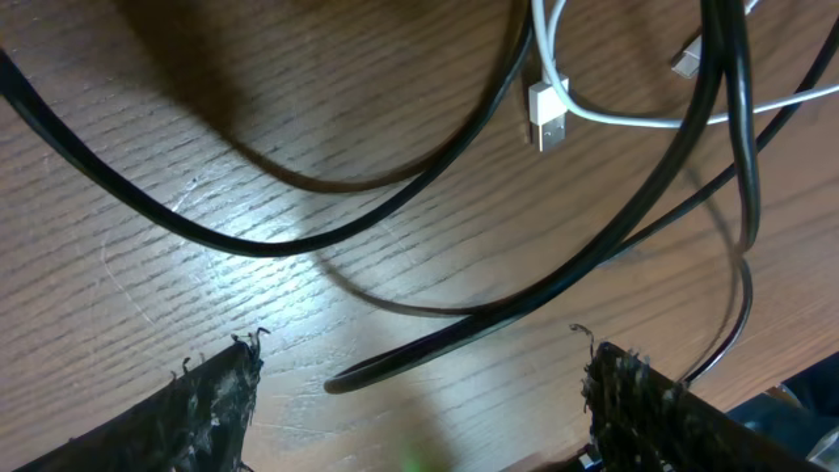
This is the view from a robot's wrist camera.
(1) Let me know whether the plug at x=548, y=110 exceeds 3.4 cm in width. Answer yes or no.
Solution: No.
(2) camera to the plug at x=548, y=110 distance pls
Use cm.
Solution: 15.7 cm.
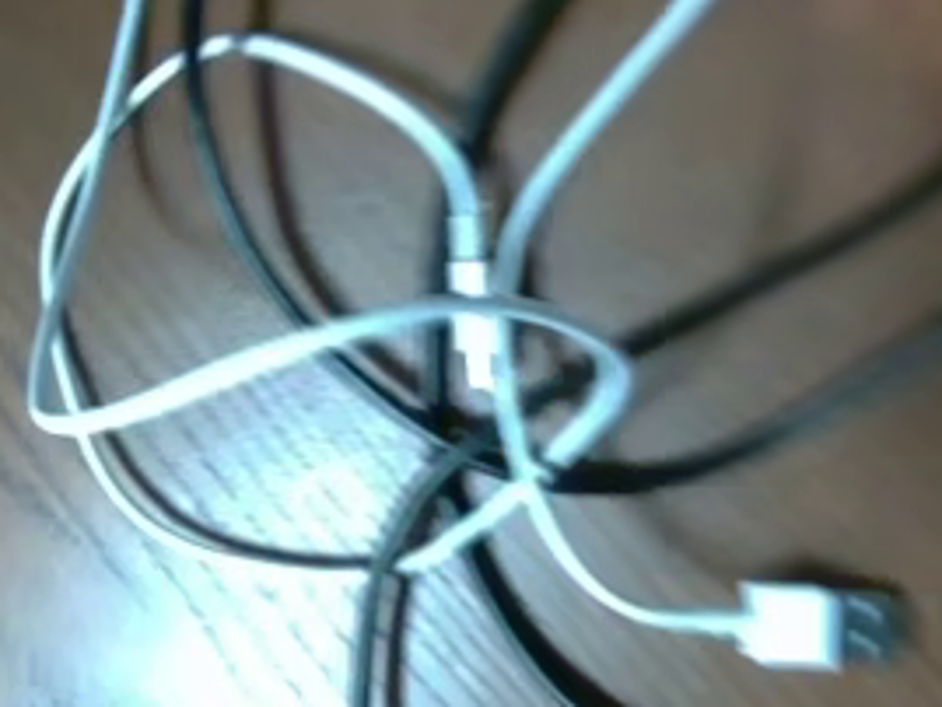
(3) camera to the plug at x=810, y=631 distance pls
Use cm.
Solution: 20.3 cm.
